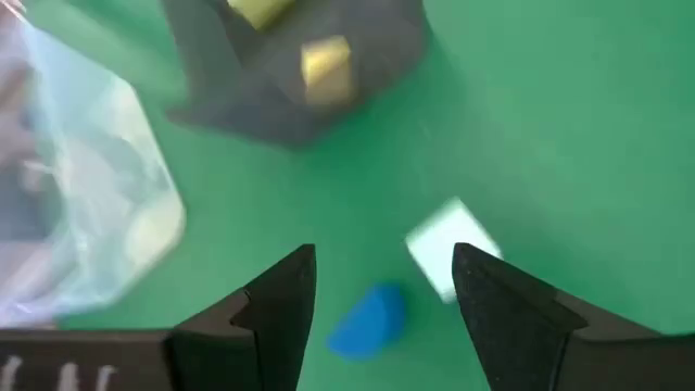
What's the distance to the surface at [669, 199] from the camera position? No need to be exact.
about 6 inches
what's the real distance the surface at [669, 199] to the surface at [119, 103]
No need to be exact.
about 14 inches
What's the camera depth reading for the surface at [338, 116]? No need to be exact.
about 8 inches
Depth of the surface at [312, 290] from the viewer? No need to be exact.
about 4 inches
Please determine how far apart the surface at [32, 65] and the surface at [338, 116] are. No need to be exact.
about 10 inches
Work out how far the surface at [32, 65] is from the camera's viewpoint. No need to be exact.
about 11 inches
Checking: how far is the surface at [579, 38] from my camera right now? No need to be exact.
about 7 inches
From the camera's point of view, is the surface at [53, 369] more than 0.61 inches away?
yes
